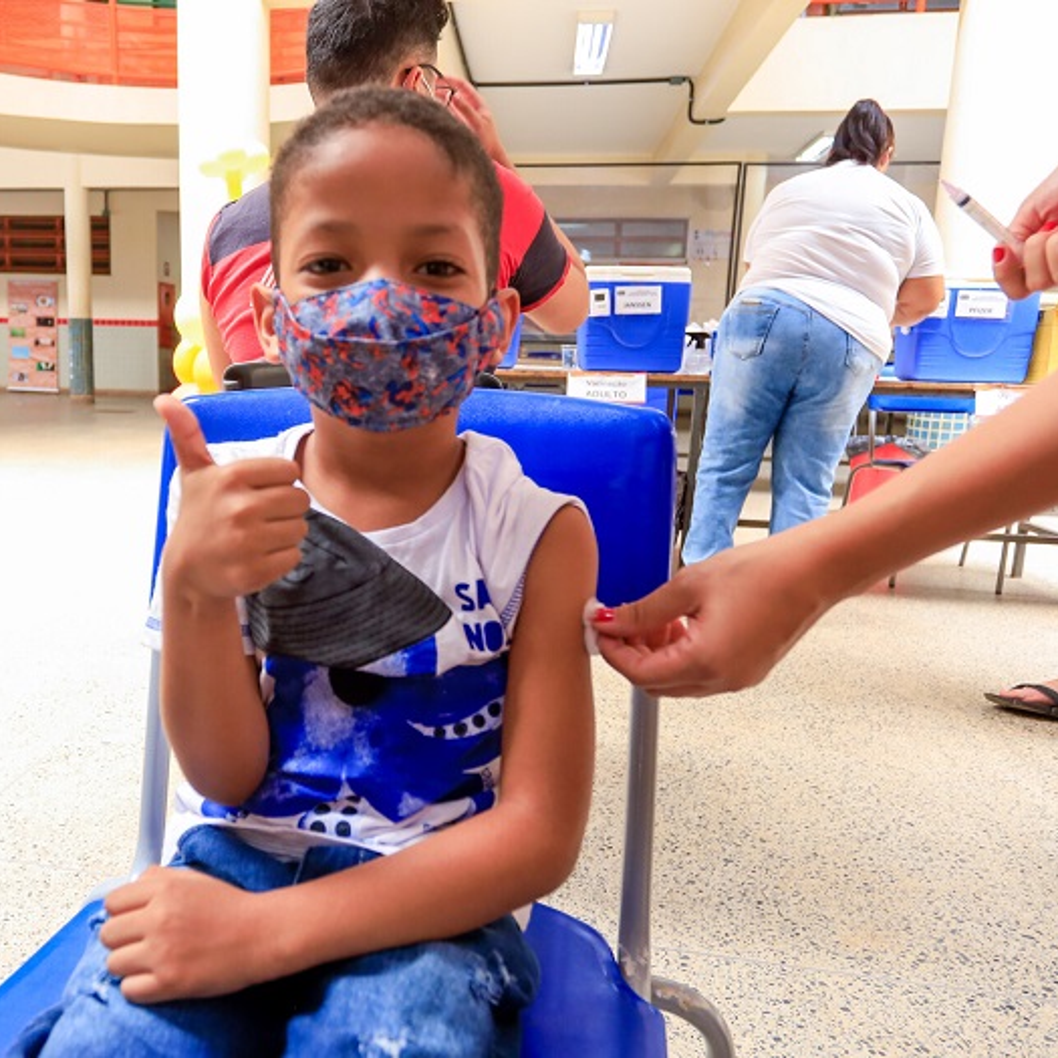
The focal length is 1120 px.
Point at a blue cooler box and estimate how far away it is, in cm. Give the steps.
Location: (970, 339)
Endpoints: (893, 359), (1038, 319)
Size in the image = sqrt((1038 - 893)^2 + (359 - 319)^2) = 150 px
True size ≈ 42.8 cm
Distance = focal length * true size / size in the image = 1120 * 42.8 / 150 = 319.6 cm
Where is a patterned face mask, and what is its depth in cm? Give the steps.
Location: (385, 351)
Endpoints: (281, 351), (490, 351)
Size in the image = 490 - 281 = 209 px
True size ≈ 13.1 cm
Distance = focal length * true size / size in the image = 1120 * 13.1 / 209 = 70.2 cm
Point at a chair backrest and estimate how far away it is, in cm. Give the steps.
Location: (545, 454)
Endpoints: (190, 406), (674, 490)
Size in the image = sqrt((674 - 190)^2 + (490 - 406)^2) = 491 px
True size ≈ 38.5 cm
Distance = focal length * true size / size in the image = 1120 * 38.5 / 491 = 87.8 cm
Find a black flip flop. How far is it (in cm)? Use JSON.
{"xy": [1048, 706], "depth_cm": 212.7}
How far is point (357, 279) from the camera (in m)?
0.722
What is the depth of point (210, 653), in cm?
69.3
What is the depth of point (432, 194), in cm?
71.9
